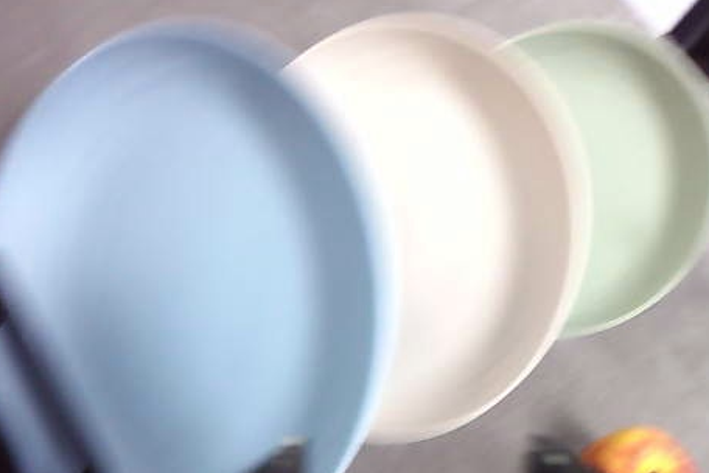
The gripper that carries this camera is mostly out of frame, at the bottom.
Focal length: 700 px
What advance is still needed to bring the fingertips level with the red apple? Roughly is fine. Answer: approximately 9 in
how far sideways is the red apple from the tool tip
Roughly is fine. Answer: right: 5 in
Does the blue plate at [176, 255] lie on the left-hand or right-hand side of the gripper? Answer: left
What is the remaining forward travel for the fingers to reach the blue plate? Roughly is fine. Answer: approximately 7 in
